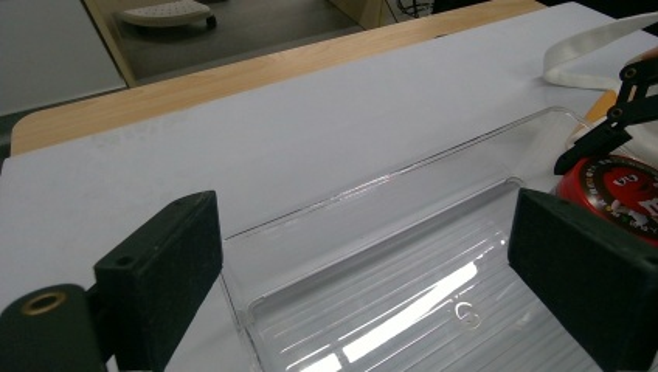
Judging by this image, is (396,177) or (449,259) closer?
(449,259)

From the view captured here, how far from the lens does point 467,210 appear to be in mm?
273

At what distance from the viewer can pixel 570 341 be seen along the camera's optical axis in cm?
20.9

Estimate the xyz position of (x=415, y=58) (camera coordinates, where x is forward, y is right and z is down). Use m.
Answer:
(0.425, 0.108, -0.162)

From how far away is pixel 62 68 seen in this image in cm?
112.8

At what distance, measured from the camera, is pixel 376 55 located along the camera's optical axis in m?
0.428

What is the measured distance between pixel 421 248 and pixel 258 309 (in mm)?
123

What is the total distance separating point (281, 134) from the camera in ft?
1.079

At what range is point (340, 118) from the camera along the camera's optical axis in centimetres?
34.7

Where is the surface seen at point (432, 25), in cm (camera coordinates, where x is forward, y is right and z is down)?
(52.6, 16.1, -25.2)

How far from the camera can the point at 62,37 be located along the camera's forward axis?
107.1 centimetres

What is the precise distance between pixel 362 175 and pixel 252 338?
0.513 ft

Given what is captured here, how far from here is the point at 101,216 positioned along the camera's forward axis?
0.264 meters

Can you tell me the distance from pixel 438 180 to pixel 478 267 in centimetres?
8.4

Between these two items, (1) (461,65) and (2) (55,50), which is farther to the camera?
(2) (55,50)

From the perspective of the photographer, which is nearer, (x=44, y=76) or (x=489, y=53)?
(x=489, y=53)

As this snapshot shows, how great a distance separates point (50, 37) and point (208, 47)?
25.44 inches
